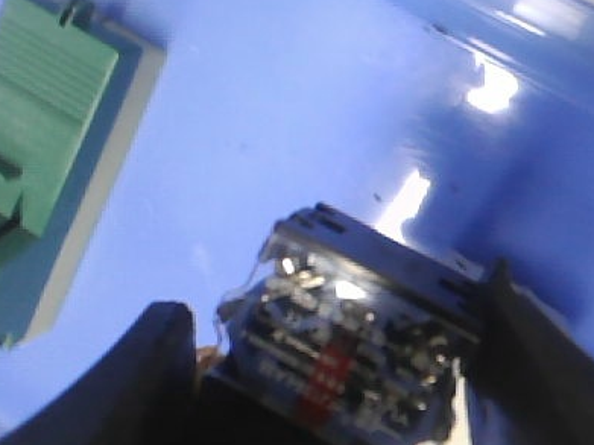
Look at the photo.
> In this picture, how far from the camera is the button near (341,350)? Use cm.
About 11.1 cm.
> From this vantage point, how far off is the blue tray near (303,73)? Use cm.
About 23.8 cm.
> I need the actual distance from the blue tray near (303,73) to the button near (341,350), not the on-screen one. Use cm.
About 14.3 cm.
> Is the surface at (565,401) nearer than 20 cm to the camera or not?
Yes.
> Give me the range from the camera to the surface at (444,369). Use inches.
About 4.3 in.
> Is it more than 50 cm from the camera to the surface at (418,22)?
No.
